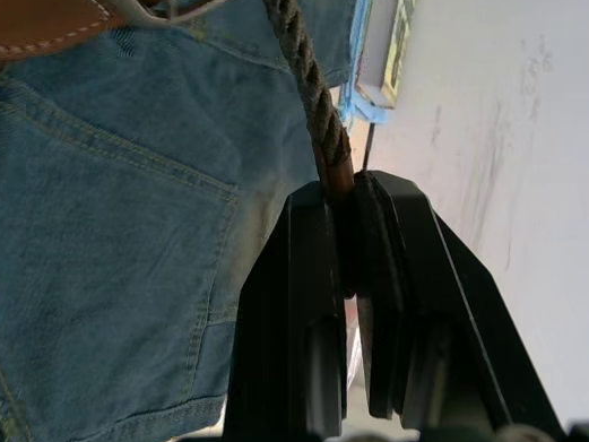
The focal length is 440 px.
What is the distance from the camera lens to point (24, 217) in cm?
17.0

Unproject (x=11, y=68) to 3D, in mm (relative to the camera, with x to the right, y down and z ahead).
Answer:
(-96, -52, 152)

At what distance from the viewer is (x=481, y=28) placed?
61.9 cm

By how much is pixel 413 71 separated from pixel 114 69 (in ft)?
1.84

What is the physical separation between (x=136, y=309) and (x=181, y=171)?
0.255 ft

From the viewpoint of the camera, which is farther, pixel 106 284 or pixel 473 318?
pixel 106 284

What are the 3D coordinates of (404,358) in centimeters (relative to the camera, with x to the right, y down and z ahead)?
(1.6, 2.0, 6.5)

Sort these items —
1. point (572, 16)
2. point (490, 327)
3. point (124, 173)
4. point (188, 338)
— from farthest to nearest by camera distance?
point (572, 16), point (188, 338), point (124, 173), point (490, 327)

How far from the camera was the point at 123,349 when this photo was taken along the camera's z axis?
24.2 cm

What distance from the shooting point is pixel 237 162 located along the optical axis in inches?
11.49

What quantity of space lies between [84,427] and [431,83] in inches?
24.06

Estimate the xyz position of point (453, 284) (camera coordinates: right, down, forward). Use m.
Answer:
(0.023, 0.009, 0.063)

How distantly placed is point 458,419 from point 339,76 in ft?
1.40

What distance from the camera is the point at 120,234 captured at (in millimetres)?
219

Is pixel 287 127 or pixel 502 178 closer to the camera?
pixel 287 127

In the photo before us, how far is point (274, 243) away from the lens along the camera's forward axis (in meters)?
0.08

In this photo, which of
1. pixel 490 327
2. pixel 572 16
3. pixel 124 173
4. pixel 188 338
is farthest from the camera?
pixel 572 16

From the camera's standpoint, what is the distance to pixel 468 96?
637 millimetres

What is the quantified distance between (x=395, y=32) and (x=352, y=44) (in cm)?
6.0

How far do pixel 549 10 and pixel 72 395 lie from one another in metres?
0.70

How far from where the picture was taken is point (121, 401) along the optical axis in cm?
24.9

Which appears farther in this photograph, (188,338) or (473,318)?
(188,338)

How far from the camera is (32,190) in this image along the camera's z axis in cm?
17.0
